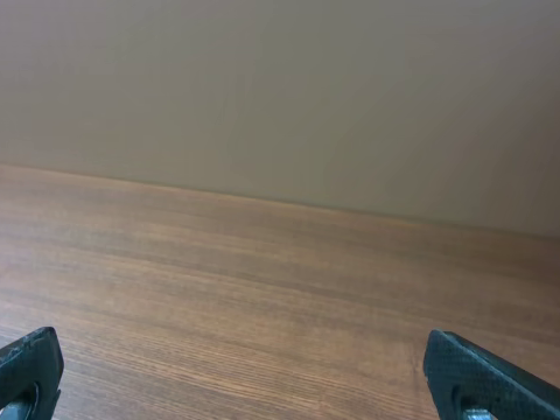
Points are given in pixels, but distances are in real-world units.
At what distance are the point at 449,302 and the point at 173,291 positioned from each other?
11.95 inches

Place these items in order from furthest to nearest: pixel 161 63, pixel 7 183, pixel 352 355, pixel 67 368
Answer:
pixel 7 183 > pixel 161 63 > pixel 352 355 > pixel 67 368

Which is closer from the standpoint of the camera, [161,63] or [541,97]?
[541,97]

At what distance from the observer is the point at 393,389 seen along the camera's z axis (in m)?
0.32

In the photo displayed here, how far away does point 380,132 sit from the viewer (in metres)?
0.57

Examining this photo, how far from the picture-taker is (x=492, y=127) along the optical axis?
54.4cm

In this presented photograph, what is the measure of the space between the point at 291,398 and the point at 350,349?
80mm

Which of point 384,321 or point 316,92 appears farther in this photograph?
point 316,92

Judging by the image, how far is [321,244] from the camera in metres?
0.52

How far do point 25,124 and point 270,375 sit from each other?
0.65 meters

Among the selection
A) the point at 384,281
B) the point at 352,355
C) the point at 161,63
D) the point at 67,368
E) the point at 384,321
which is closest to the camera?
the point at 67,368

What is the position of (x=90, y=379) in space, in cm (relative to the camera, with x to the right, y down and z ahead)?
(-15.3, 13.7, 29.4)

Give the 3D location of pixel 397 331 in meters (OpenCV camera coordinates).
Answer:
(0.114, 0.119, 0.379)

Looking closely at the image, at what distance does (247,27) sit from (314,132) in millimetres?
180

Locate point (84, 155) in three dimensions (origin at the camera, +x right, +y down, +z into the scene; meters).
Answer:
(-0.361, -0.100, 0.672)

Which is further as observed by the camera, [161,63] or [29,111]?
[29,111]

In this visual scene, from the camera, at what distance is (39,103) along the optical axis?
0.64 metres

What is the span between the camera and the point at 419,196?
0.60 meters

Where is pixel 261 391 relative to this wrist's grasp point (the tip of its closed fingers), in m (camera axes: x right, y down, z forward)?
(-0.007, 0.111, 0.207)

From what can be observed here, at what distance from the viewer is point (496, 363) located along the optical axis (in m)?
0.08

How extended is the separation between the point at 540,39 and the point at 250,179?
43.3 cm

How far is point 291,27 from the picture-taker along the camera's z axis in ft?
1.74

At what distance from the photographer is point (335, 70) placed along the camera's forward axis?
1.787 ft

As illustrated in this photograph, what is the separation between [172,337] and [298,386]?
0.12 metres

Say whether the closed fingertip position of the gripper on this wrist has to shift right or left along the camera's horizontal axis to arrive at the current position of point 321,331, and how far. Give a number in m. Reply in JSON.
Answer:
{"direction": "right", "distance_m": 0.047}

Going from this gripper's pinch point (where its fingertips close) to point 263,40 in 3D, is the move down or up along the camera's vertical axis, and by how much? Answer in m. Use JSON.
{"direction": "up", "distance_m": 0.279}

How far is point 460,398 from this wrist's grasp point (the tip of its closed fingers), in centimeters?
4.8
